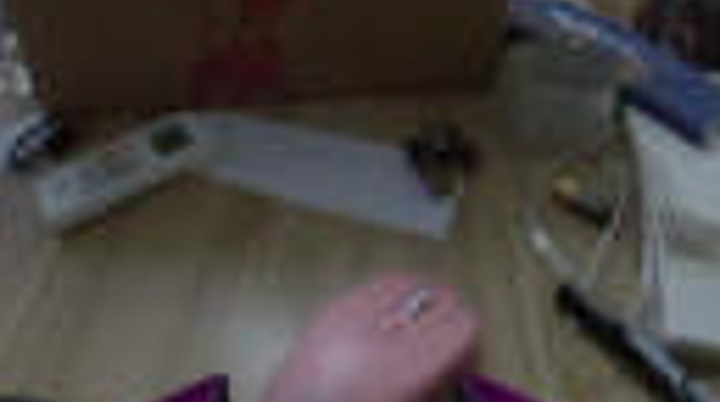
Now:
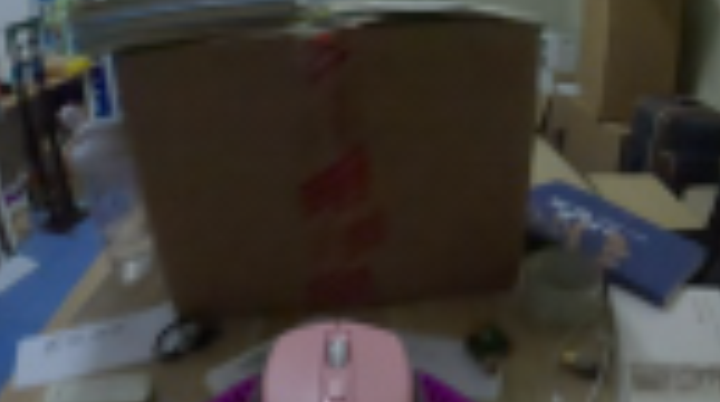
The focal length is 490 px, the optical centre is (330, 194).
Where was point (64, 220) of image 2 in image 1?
hidden
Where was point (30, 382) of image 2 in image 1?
out of view
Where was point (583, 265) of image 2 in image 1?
[589, 65]
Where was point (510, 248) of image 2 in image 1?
[484, 32]
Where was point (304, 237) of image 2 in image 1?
out of view
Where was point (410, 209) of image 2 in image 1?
out of view
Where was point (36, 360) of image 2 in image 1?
out of view
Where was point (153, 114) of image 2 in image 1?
out of view
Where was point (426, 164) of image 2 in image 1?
out of view
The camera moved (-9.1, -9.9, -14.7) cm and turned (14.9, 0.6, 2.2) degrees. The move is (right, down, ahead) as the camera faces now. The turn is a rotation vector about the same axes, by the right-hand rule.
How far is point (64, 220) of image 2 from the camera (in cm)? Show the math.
Same point in image 1: hidden, so can't triangulate
Depth by eye ≈ 235.4 cm
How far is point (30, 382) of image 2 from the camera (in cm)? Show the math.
Same point in image 1: out of view, so can't triangulate
Depth by eye ≈ 44.6 cm
